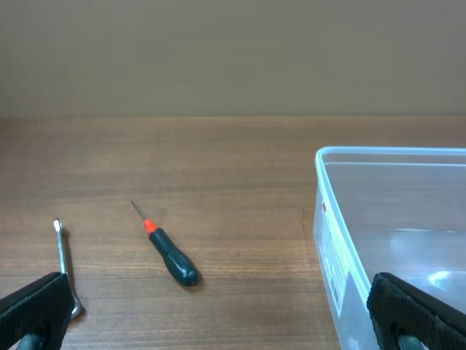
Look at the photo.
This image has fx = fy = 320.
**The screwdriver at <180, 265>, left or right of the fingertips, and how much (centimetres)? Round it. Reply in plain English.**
I need to move sideways to line up with the screwdriver at <180, 265>, and the move is 4 cm to the left.

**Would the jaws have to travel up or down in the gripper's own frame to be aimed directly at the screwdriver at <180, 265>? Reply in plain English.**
In the gripper's own frame, pointing straight at the screwdriver at <180, 265> requires the gripper to move down.

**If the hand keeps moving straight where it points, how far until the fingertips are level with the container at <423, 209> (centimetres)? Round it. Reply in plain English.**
The approach-axis offset between the TCP and the container at <423, 209> is 21 cm.

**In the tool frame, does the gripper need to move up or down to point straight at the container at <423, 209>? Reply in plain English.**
In the gripper's own frame, the vertical direction toward the container at <423, 209> is down.

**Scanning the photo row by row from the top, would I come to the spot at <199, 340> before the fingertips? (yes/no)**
No.

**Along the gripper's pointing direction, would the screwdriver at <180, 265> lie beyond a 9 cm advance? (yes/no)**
yes

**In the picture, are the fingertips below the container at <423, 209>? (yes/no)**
Yes.

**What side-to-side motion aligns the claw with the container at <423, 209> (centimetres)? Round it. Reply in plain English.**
With respect to the gripper tips, the lateral displacement of the container at <423, 209> is 21 cm to the right.

